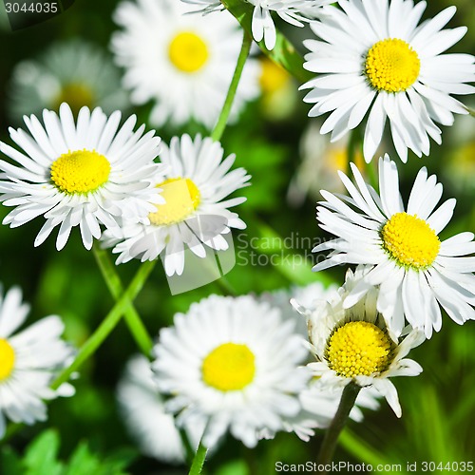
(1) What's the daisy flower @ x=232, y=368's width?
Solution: Somewhere near 0.021 m.
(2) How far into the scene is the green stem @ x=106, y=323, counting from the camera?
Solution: It's 0.174 m away.
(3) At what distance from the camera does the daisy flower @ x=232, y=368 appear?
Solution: Its depth is about 0.165 m.
